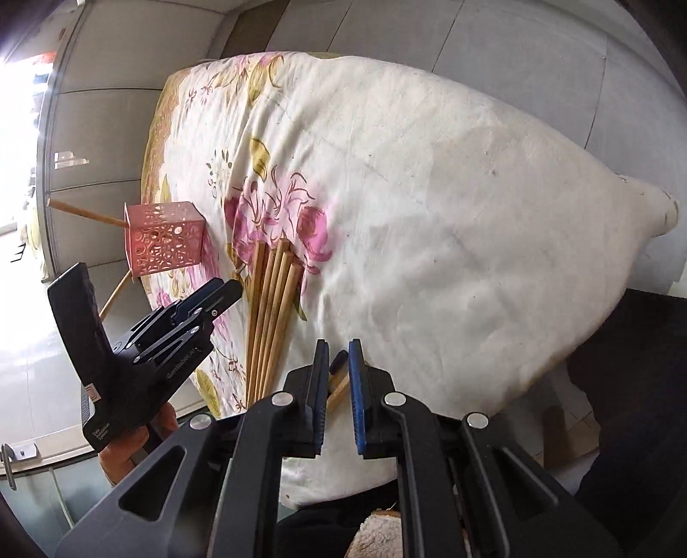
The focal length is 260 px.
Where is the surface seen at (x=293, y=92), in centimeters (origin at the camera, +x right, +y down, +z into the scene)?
(-3.5, -14.6, 16.2)

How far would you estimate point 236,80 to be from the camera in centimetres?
20.7

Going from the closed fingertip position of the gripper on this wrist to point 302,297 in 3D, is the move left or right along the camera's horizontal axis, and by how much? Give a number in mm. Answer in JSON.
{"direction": "left", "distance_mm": 28}

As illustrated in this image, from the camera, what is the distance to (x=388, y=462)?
0.174 metres

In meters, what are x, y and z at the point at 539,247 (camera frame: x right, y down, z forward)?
(0.087, -0.016, 0.090)

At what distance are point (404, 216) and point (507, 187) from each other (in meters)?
0.056

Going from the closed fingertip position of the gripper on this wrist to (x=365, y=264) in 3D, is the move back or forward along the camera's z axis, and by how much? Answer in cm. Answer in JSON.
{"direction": "forward", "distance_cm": 2.6}

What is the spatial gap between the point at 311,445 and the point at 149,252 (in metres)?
0.301

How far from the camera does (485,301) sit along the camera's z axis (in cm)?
11.2

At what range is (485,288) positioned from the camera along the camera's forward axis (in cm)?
11.1

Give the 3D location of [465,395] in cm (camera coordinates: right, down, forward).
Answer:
(7.0, 6.2, 12.6)

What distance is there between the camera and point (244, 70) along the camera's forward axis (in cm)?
19.5

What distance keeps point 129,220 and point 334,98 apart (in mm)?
253

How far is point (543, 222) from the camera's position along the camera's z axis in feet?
0.284

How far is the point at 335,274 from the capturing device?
0.564 ft

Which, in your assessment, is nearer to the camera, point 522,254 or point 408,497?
point 408,497

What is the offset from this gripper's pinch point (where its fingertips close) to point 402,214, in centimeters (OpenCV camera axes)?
(3.2, -7.2, 0.3)

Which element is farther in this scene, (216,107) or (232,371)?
(232,371)

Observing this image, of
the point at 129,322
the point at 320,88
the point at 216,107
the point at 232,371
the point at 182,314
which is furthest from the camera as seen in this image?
the point at 129,322

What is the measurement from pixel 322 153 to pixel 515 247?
12.7 centimetres

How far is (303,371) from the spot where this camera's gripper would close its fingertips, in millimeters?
33

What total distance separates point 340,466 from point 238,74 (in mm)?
423

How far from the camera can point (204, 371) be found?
0.413 metres

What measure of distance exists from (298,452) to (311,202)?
5.86 inches

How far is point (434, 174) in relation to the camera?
11.5 centimetres

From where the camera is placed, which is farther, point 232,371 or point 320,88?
point 232,371

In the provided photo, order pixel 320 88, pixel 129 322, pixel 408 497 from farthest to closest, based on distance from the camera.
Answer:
pixel 129 322, pixel 320 88, pixel 408 497
